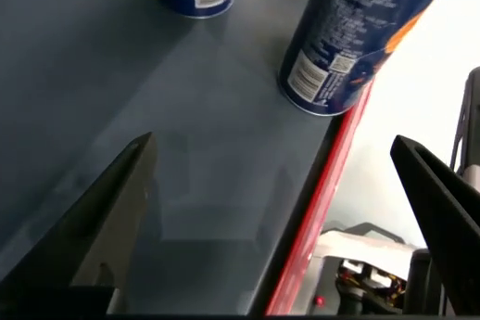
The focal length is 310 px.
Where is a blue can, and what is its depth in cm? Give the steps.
Location: (196, 1)
Opposite edges: (163, 2), (232, 2)
Span in pixels = 232 − 163 = 69 px
True span ≈ 5.6 cm
Distance = focal length × true span / span in pixels = 310 × 5.6 / 69 = 25.2 cm
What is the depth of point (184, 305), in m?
0.16
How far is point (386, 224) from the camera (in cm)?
106.6
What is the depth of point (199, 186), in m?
0.19
